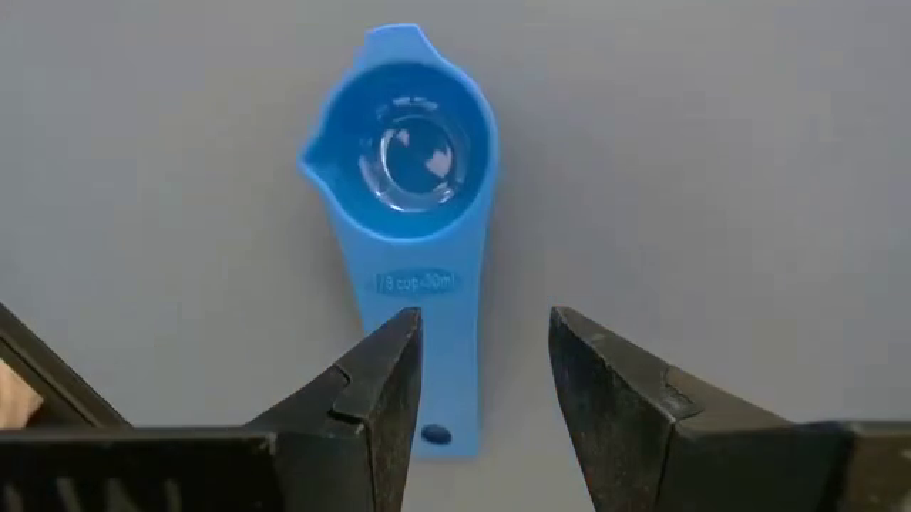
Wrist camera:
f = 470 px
Input: If I want the jaws centered on the blue measuring cup at pixel (409, 154) vertically in the wrist view, how far up or down do I go?
A. up: 35 mm
B. down: 35 mm
Output: A
Input: Could you work out how far sideways the hand needs to shift to line up with the blue measuring cup at pixel (409, 154)?
A. left: 25 mm
B. right: 25 mm
Output: A
Input: Along the approach direction, how far must the gripper still advance to reach the blue measuring cup at pixel (409, 154)?
A. 106 mm
B. 24 mm
C. 12 mm
D. 51 mm
Output: D
